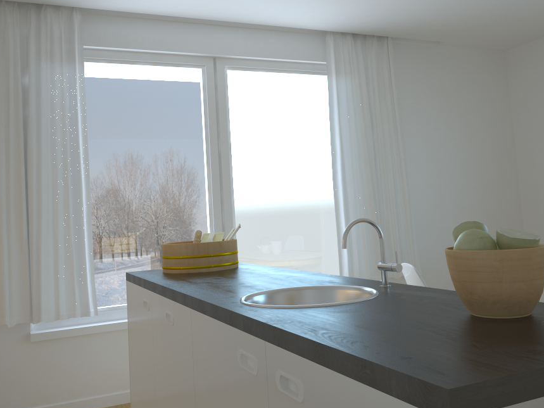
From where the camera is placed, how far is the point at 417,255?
15.9ft

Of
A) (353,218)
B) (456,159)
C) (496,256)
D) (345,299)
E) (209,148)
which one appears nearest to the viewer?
(496,256)

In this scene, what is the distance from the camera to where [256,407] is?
1.35 metres

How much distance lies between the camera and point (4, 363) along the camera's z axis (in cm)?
361

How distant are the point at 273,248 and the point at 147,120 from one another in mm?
1403

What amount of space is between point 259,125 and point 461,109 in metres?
2.06

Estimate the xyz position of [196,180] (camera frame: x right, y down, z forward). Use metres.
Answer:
(-0.58, -0.18, 4.26)

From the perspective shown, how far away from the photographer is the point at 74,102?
12.4 feet

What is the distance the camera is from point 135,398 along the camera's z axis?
9.15 ft

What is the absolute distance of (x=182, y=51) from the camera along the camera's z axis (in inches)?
164

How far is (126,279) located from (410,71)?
3.34 meters

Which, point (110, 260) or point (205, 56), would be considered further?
point (205, 56)

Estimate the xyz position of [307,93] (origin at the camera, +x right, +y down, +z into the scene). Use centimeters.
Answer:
(30, -94, 470)

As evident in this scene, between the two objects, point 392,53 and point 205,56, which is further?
point 392,53

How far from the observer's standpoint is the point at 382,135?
4.77 metres

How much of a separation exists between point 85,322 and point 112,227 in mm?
660

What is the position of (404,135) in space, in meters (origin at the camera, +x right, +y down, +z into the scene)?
(1.18, -0.61, 4.97)

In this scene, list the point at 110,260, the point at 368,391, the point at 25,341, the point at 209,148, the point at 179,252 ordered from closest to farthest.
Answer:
the point at 368,391 → the point at 179,252 → the point at 25,341 → the point at 110,260 → the point at 209,148

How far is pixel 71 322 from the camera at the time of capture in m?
3.83

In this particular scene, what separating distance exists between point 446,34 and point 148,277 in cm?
362

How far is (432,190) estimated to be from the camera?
5.07 metres

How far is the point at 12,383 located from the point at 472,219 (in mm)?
3982

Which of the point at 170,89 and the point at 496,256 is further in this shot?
the point at 170,89
